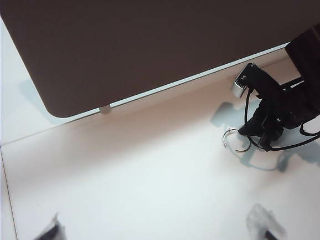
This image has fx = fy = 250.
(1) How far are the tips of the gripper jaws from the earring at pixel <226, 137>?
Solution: 0.416 metres
